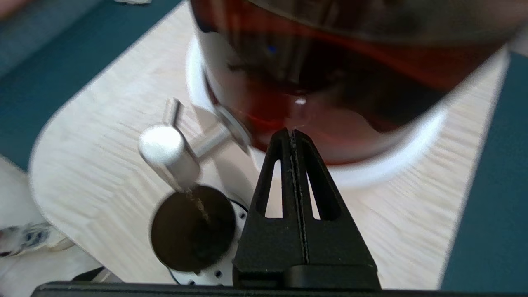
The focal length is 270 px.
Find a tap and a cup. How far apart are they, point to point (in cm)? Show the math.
Tap: pixel (168, 159), depth ≈ 13.8 cm
Cup: pixel (192, 228), depth ≈ 23.2 cm
Difference in the image plane ≈ 6.6 cm
Depth difference = 23.2 - 13.8 = 9.4 cm
Distance = √(difference in the image plane² + depth difference²) = √(6.6² + 9.4²) = 11.5 cm
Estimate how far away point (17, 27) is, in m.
0.838
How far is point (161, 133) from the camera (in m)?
0.143
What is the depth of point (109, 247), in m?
0.368
